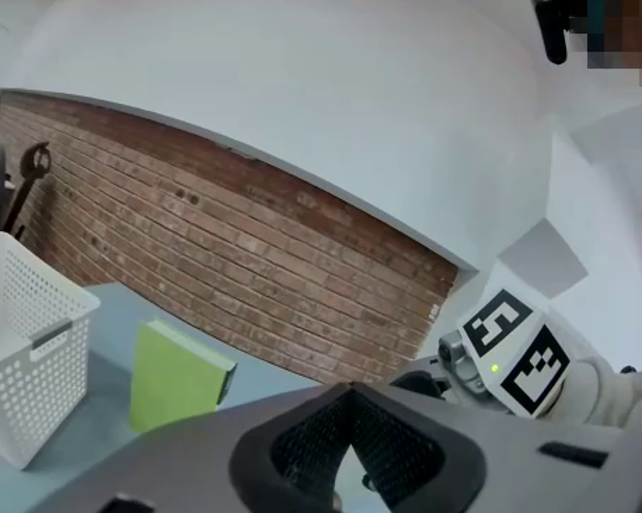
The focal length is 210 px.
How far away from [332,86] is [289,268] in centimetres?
67.0

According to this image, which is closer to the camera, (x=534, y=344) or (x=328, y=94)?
(x=534, y=344)

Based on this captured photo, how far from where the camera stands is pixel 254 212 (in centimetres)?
77.1

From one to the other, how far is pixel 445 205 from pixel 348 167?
13.96 inches

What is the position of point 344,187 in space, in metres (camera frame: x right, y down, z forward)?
(0.069, -0.217, 0.645)

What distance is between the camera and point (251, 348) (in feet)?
2.474

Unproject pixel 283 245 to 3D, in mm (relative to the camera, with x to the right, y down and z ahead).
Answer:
(-135, -39, 771)

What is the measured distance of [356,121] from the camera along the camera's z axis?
0.652 m

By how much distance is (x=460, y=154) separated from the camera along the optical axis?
2.174ft

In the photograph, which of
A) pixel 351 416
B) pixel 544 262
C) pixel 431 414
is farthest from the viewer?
pixel 544 262

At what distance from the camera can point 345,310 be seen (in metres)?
0.769

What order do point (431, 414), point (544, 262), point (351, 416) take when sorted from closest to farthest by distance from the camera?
point (431, 414) < point (351, 416) < point (544, 262)

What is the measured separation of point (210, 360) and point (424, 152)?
824 mm

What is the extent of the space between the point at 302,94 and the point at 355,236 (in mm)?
535

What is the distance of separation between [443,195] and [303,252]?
0.538 m

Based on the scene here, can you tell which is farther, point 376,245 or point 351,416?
point 376,245

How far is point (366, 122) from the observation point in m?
0.652

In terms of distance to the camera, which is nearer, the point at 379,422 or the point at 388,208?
the point at 379,422

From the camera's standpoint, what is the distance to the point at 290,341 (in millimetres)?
759

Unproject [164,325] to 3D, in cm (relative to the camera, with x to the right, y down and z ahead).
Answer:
(-24.9, 10.2, 28.9)

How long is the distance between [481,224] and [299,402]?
85.9 centimetres

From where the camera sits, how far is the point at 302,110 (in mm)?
647

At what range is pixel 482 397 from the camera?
112 mm
